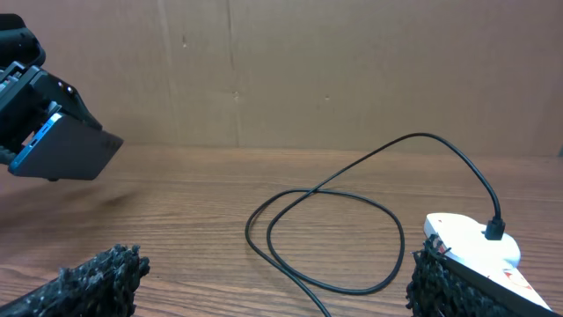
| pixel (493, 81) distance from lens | 53.4 cm |
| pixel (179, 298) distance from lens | 29.7 cm |
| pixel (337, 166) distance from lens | 55.7 cm |
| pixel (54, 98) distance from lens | 32.3 cm |
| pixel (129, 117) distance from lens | 66.4 cm |
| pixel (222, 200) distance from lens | 46.4 cm |
